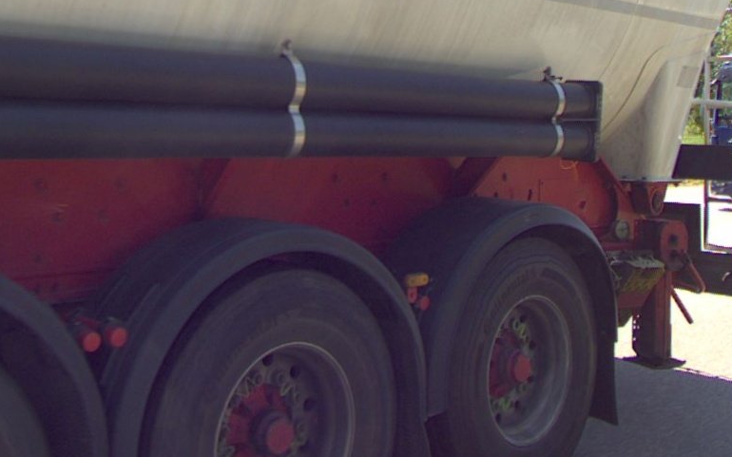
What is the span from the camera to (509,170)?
4638 mm

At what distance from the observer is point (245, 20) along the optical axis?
307 cm

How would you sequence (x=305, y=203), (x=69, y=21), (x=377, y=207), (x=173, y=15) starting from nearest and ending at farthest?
(x=69, y=21), (x=173, y=15), (x=305, y=203), (x=377, y=207)

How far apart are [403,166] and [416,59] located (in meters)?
0.55

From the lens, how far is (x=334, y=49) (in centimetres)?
342

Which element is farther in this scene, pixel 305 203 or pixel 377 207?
pixel 377 207

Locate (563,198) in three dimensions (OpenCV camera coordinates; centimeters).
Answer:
(100, -16, 497)

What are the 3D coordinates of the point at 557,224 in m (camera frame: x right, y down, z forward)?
(0.91, -0.03, 4.67)

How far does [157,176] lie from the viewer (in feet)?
10.5

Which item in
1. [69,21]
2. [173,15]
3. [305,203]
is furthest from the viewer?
[305,203]

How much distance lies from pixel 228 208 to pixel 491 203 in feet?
4.35

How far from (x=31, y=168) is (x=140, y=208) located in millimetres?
425

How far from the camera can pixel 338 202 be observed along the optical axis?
11.7 ft

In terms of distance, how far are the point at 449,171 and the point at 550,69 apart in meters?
0.66

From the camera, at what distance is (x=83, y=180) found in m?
2.99

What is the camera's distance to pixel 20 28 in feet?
8.31

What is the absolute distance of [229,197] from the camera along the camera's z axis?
3455mm

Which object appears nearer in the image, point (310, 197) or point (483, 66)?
point (310, 197)

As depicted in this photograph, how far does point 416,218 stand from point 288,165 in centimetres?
79

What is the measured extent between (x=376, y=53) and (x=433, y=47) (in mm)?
276

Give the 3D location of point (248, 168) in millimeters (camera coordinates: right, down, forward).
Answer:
(-442, -214, 3485)

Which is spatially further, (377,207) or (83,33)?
(377,207)

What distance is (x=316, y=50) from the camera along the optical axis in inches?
132
